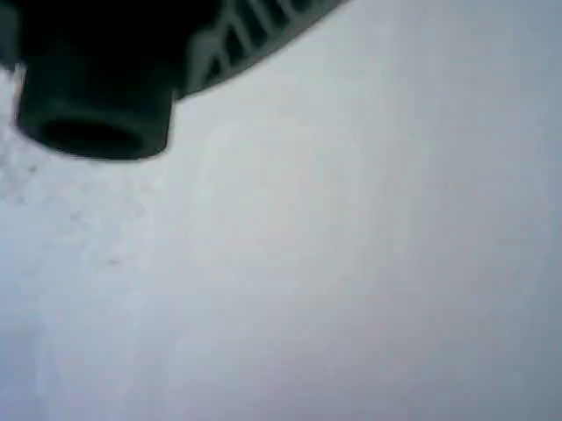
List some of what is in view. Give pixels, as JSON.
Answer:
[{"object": "black sleeve", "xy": [92, 118]}]

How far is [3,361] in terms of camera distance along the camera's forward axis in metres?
0.291
